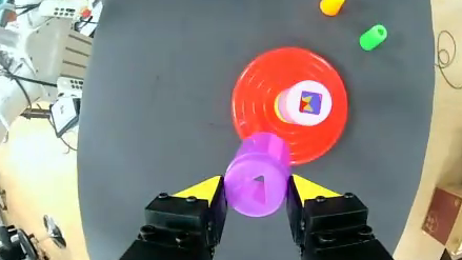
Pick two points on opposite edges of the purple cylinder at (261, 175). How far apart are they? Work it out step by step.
Actual span ≈ 3.1 cm
Endpoints: (228, 168), (287, 181)
Span in the image = √((287 − 228)² + (181 − 168)²) = 60 px
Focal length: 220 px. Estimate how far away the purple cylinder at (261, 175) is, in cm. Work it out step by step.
Depth = focal length × actual span ÷ span in the image = 220 × 3.1 ÷ 60 = 11.4 cm
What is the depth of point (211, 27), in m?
0.344
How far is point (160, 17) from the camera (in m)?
0.350
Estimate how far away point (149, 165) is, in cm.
34.1
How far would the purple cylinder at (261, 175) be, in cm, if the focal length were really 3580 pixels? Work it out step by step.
Depth = focal length × actual span ÷ span in the image = 3580 × 3.1 ÷ 60 = 185.0 cm
